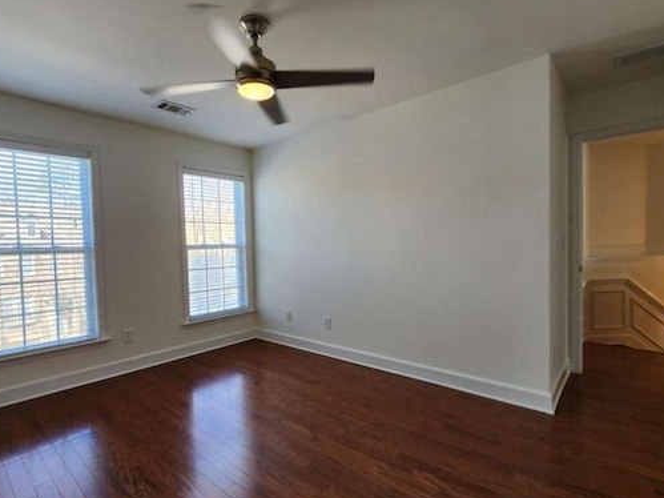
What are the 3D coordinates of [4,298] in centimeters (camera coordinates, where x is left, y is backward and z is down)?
(265, -280, 41)

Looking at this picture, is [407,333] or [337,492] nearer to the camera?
[337,492]

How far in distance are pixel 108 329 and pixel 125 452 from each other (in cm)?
163

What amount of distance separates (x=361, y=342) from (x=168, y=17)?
120 inches

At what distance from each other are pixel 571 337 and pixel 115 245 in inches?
174

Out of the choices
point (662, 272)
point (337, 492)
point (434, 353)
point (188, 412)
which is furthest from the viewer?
point (662, 272)

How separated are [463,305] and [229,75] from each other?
2558mm

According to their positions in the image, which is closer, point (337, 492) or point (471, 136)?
point (337, 492)

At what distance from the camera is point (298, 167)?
4189 millimetres

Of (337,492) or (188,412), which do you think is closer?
(337,492)

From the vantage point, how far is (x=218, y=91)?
2.91 meters

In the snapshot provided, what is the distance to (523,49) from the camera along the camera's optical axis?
2458mm

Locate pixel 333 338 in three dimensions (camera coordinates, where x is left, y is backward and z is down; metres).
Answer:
(-0.01, -3.91, 1.00)

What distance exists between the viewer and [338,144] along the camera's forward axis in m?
3.80

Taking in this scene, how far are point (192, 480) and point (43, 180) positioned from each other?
2.78 m

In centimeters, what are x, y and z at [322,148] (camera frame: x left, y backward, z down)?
(11, -395, -109)

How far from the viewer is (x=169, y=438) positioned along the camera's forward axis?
2.26m

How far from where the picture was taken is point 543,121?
101 inches

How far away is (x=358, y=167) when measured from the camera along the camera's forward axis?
364 cm

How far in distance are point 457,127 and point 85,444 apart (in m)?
3.50

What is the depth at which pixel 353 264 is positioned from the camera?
3724 millimetres

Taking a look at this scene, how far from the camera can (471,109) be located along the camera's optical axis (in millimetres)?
2889

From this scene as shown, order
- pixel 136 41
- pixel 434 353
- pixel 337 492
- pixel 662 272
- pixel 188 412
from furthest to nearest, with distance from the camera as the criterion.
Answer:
pixel 662 272 → pixel 434 353 → pixel 188 412 → pixel 136 41 → pixel 337 492
